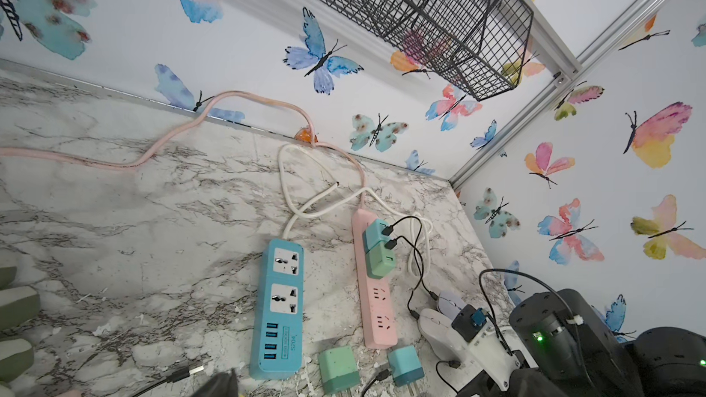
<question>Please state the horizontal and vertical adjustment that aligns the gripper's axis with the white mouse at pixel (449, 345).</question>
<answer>13.1 centimetres right, 30.7 centimetres down</answer>
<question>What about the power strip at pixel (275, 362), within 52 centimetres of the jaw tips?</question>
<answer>yes</answer>
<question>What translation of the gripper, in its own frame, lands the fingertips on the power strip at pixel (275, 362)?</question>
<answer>10.4 centimetres left, 18.0 centimetres down, 15.0 centimetres forward</answer>
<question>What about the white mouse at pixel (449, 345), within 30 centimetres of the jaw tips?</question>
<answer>no</answer>
